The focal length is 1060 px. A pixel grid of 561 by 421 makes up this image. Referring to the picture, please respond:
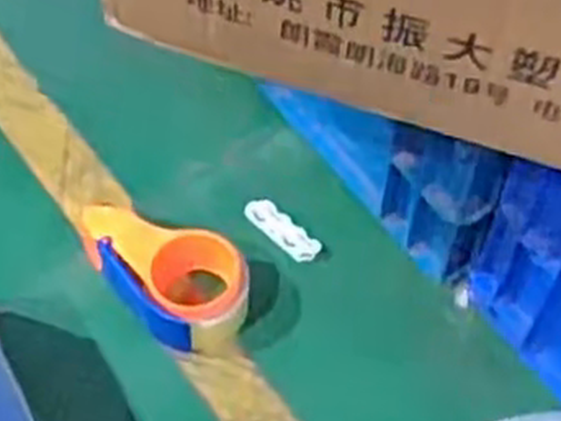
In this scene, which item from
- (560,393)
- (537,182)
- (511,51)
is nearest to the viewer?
(511,51)

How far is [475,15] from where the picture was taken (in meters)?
0.532

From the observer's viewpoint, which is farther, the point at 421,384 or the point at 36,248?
the point at 36,248

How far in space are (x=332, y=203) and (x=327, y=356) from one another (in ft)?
0.488

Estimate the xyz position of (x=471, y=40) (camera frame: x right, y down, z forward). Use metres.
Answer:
(0.099, -0.088, 0.549)

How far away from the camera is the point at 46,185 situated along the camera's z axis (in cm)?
105.3

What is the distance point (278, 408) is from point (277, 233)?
0.569ft

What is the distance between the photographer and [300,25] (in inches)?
23.34

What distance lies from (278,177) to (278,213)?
3.8 centimetres

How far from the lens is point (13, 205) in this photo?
3.516 feet

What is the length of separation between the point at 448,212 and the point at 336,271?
0.149m

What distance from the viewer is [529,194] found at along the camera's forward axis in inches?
31.17

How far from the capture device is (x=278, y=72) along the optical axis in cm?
72.7

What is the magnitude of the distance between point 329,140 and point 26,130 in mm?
309

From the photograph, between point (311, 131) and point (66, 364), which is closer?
point (66, 364)

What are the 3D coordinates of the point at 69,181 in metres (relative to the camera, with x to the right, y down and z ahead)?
(-0.209, -0.029, 1.049)

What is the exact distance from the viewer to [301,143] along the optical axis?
3.360 feet

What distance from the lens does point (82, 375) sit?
0.926 meters

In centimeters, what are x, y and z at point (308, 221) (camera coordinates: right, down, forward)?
(2.7, 1.1, 101.4)

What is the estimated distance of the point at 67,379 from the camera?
3.033 ft

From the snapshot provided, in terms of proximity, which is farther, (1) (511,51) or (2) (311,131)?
(2) (311,131)

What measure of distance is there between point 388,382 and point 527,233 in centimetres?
20.6

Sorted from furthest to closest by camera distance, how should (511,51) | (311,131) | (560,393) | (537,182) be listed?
(311,131) > (560,393) > (537,182) > (511,51)
